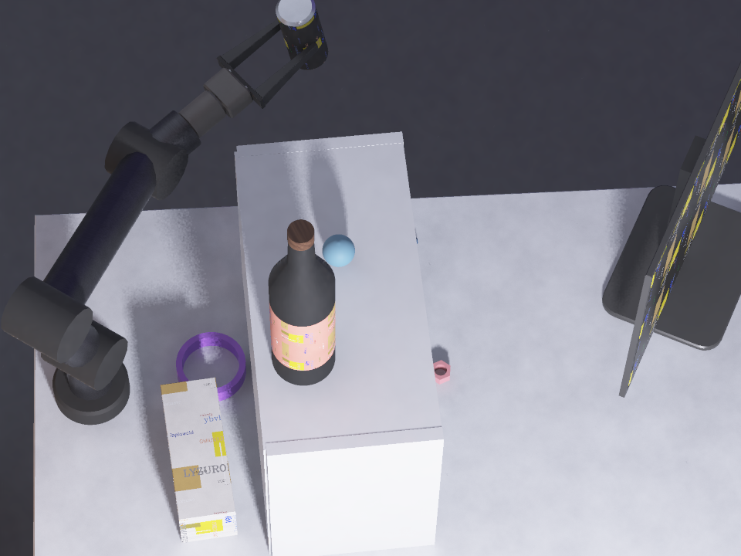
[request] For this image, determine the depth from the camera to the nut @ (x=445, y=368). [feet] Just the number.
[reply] 11.1
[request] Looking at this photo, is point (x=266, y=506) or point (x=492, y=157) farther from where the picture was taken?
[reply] point (x=492, y=157)
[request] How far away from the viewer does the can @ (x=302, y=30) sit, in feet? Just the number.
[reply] 11.0
